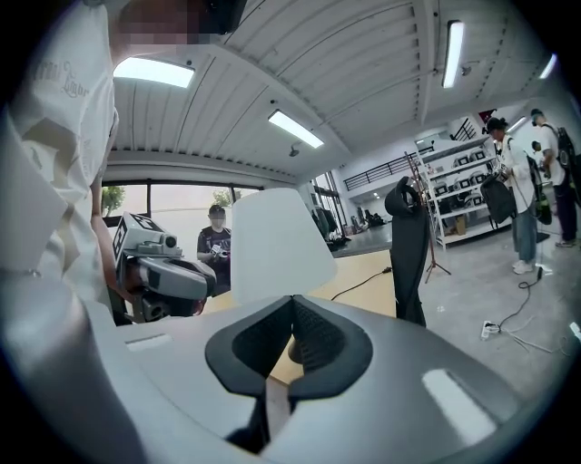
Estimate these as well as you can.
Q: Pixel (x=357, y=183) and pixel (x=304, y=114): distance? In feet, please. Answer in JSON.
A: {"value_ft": 13.2}
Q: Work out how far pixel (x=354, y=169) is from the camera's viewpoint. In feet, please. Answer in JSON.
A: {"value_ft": 16.5}
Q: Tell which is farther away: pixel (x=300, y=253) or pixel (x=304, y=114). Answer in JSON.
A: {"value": "pixel (x=304, y=114)"}
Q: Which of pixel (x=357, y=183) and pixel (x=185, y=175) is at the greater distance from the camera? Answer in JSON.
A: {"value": "pixel (x=357, y=183)"}
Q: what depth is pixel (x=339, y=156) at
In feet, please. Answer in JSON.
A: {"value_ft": 11.0}
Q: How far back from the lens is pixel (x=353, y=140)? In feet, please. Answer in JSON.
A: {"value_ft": 9.1}
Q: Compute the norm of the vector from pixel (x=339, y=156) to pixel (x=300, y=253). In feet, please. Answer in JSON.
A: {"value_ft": 12.9}
